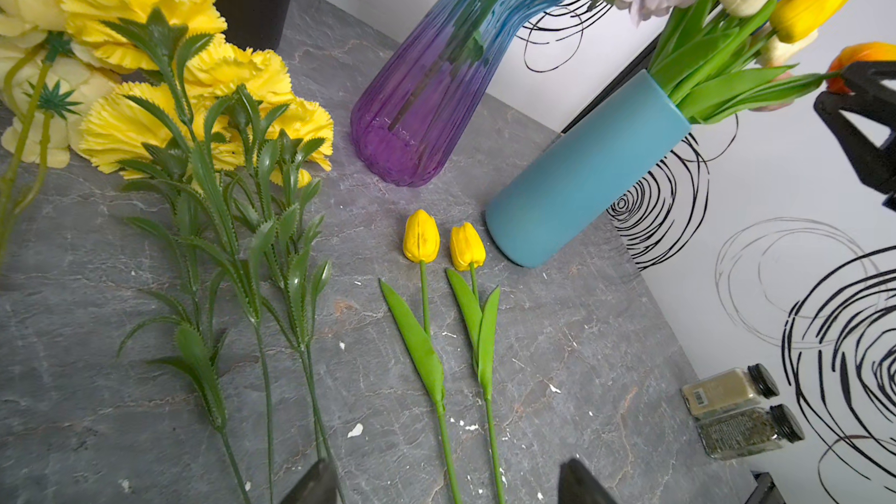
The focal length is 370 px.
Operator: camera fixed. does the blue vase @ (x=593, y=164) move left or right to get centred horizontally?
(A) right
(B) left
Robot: B
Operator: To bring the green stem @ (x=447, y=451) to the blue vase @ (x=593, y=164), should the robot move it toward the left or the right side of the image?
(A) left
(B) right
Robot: B
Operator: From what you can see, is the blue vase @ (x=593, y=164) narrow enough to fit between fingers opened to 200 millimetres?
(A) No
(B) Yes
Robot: B
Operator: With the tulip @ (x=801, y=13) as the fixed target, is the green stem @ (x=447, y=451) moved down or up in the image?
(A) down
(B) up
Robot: B
